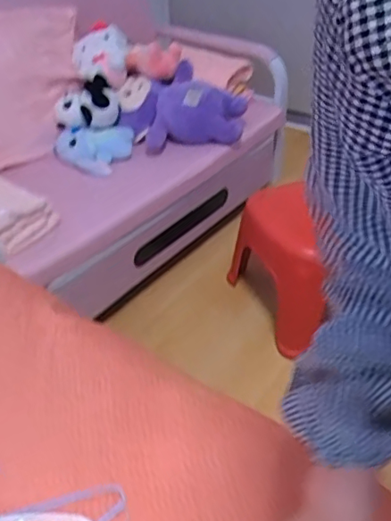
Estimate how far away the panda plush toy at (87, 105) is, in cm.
168.3
